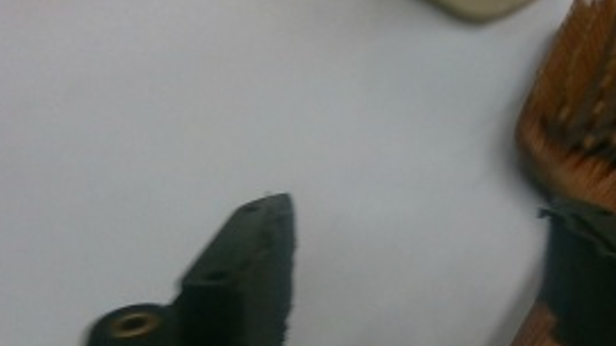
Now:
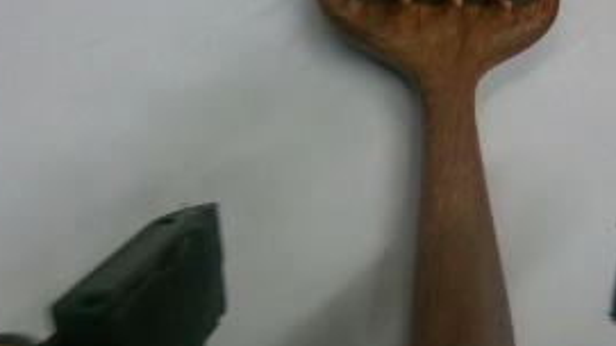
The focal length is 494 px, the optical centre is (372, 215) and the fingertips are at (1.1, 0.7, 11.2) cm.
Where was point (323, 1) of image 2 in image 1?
[519, 132]
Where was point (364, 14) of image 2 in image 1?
[549, 149]
